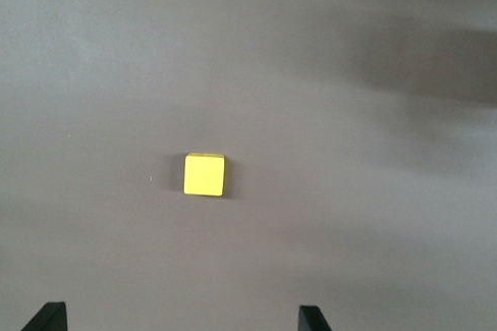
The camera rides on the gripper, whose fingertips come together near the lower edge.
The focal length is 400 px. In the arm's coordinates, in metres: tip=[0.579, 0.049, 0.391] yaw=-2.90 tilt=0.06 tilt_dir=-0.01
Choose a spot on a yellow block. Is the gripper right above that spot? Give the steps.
Yellow block: pixel (204, 175)
Where the gripper would land: (216, 191)
Gap right in the image ~ -0.016 m
Gap up in the image ~ 0.019 m
Image right, in the arm's axes = (cos(yaw), sin(yaw)) = (cos(-2.90), sin(-2.90)) = (-0.971, -0.239)
Image up, in the arm's axes = (-sin(yaw), cos(yaw)) = (0.239, -0.971)
Move = gap right * image right + gap up * image up = -0.016 * (-0.971, -0.239) + 0.019 * (0.239, -0.971) = (0.020, -0.015) m
Target = tip + move = (0.579, 0.049) + (0.020, -0.015) = (0.599, 0.034) m
Length of the move = sqrt(0.020**2 + (-0.015)**2) = 0.025 m
Lined up (within 0.02 m)? 0.025 >= 0.02, so no
